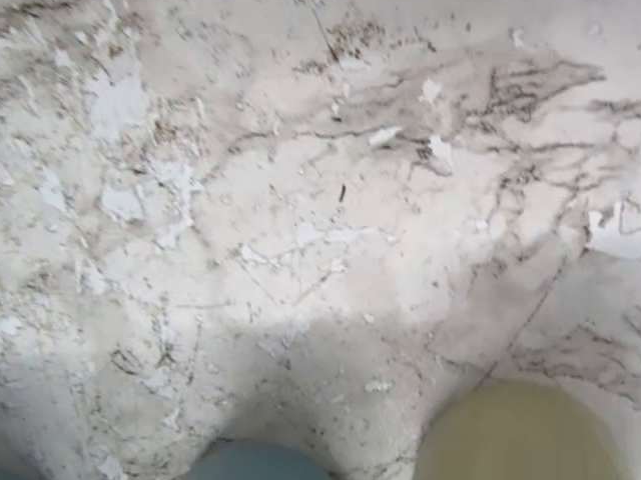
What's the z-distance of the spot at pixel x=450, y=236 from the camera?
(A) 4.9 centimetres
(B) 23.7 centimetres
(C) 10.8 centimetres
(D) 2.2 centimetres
B

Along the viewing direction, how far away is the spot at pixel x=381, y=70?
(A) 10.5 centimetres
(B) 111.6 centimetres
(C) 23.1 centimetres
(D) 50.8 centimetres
C

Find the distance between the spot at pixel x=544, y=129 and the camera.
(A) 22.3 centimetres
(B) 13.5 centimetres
A

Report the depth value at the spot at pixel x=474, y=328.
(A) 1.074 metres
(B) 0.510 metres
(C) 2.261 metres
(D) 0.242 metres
D

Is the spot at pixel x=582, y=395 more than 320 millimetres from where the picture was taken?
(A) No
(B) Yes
A

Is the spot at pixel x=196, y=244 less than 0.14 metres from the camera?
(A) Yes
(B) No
B

